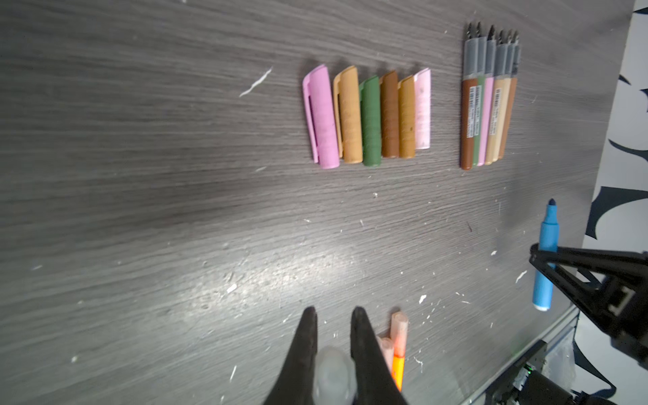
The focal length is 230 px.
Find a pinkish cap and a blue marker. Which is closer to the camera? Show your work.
Pinkish cap: pixel (318, 99), depth ≈ 13.9 cm
Blue marker: pixel (550, 228), depth ≈ 24.8 cm
Comparison: 13.9 < 24.8
Closer: pinkish cap
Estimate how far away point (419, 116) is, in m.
0.18
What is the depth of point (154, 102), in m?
0.11
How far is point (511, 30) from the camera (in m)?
0.24
